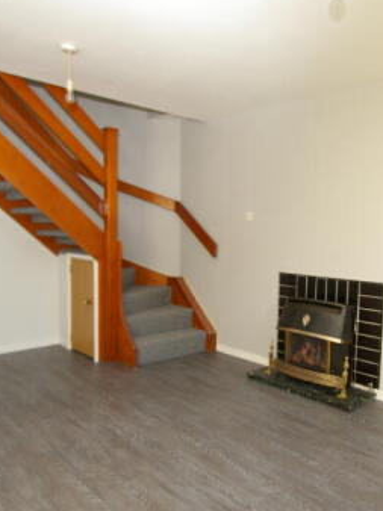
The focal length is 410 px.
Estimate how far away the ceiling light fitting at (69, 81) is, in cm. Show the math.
Edge pixels: (68, 42), (73, 102)
Real span ~ 36.8 cm
Apparent span = sqrt((73 - 68)**2 + (102 - 42)**2) = 60 px
Distance from the camera = focal length * real span / apparent span = 410 * 36.8 / 60 = 251.5 cm
